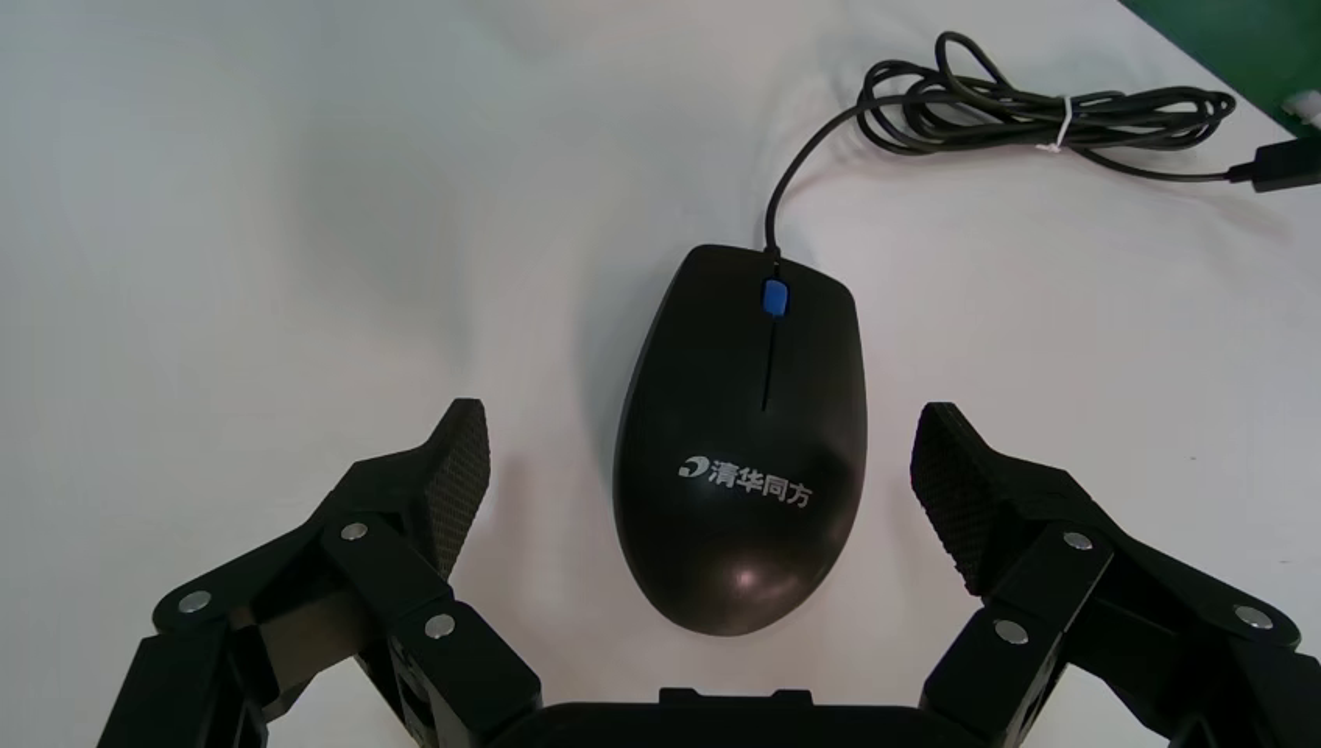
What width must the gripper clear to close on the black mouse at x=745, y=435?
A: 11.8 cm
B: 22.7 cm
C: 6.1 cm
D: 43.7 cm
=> C
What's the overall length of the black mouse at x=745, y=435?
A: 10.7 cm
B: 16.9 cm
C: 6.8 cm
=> A
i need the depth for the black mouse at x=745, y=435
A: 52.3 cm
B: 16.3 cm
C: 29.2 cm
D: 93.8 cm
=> B
